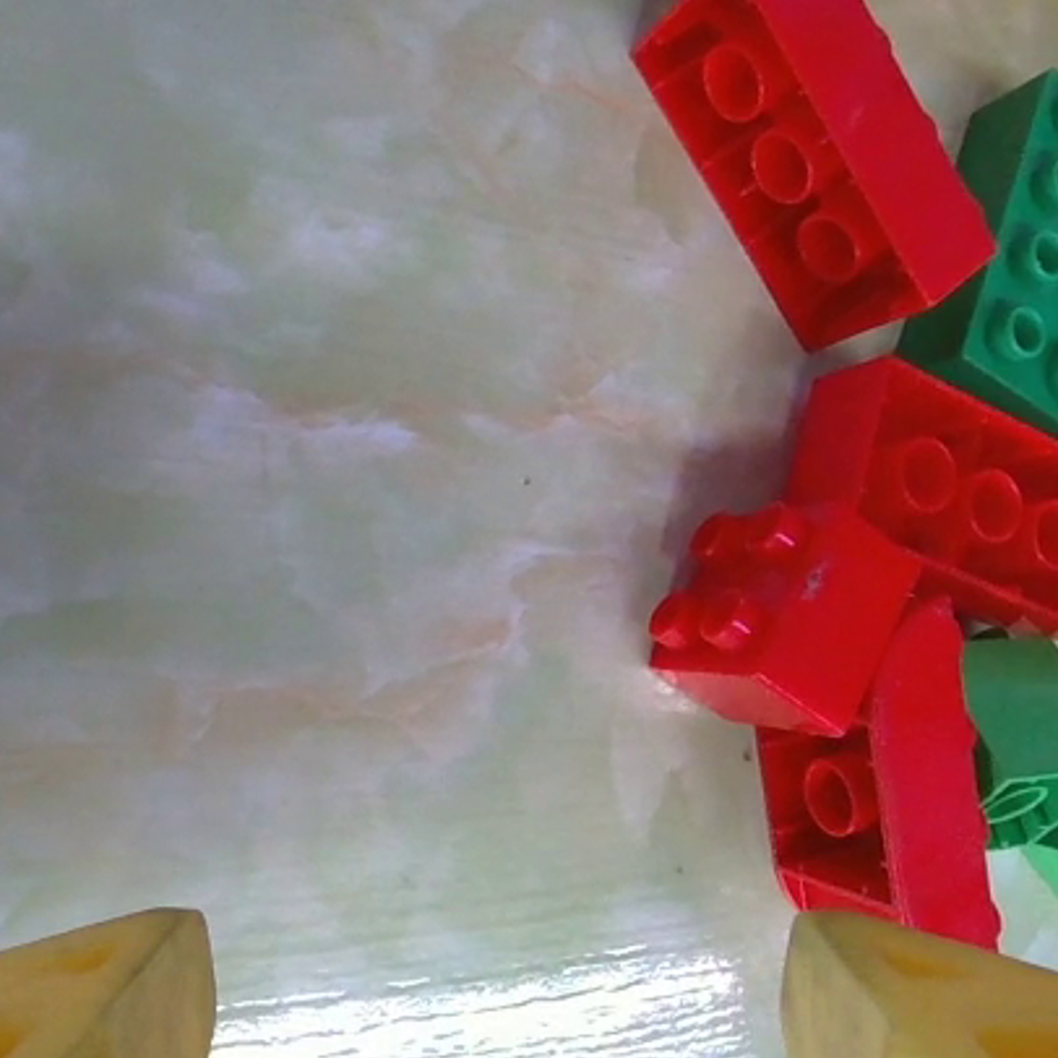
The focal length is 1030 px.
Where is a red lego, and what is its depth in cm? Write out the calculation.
Location: (772, 71)
Endpoints: (714, 193), (907, 85)
Span in pixels = √((907 - 714)² + (193 - 85)²) = 221 px
Actual span ≈ 3.6 cm
Distance from the camera = focal length · actual span / span in pixels = 1030 · 3.6 / 221 = 16.8 cm
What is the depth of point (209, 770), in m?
0.152
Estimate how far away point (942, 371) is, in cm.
18.9
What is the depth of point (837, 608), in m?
0.156
